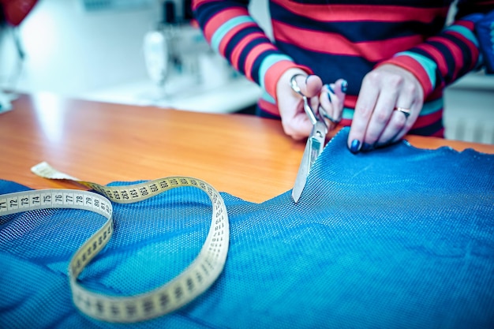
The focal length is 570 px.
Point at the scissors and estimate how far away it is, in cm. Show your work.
Pixel: (312, 140)
Endpoints: (296, 202), (297, 74)
Size in the image = √((297 − 296)² + (202 − 74)²) = 128 px
Physical size ≈ 19.0 cm
Distance = focal length × physical size / size in the image = 570 × 19.0 / 128 = 84.6 cm
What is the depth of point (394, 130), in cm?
88.5
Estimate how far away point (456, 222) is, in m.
0.681
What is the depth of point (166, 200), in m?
0.770
